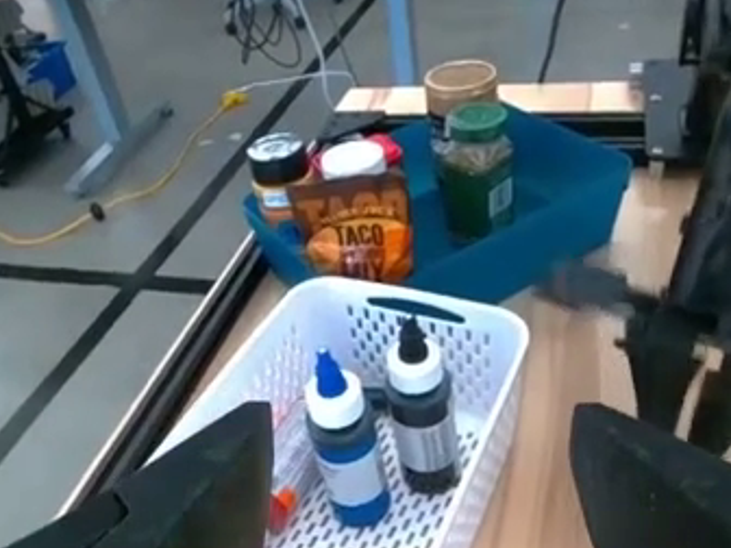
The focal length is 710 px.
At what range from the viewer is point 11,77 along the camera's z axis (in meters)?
2.78

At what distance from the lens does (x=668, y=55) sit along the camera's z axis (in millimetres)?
2846

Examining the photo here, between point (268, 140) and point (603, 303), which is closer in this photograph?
point (603, 303)

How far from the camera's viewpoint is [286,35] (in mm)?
3489

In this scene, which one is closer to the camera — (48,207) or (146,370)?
(146,370)

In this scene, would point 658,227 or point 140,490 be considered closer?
point 140,490

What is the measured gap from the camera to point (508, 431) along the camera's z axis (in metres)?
0.39

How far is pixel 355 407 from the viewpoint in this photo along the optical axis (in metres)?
0.34

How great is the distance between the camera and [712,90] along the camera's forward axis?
1.972 feet

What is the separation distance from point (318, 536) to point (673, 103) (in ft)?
1.75

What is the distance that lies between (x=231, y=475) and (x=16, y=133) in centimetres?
316.7

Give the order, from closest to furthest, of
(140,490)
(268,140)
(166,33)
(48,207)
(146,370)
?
(140,490) < (268,140) < (146,370) < (48,207) < (166,33)

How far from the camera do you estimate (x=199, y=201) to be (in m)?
2.46

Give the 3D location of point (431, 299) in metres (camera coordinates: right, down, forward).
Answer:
(0.038, 0.015, 0.402)

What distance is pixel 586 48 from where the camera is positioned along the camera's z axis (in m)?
2.99

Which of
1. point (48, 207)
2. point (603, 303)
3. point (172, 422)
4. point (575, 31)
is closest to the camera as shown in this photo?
point (603, 303)

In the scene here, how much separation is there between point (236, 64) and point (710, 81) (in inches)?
122.86

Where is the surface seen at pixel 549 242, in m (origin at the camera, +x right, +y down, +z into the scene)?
(0.133, -0.022, 0.515)

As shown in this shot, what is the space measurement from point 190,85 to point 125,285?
1.50 m

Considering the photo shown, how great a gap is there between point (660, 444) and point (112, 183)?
277.9 cm

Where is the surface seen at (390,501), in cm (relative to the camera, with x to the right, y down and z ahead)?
(1.4, 13.0, 39.4)

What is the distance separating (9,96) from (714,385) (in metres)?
3.02

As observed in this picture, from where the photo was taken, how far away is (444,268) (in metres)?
0.47
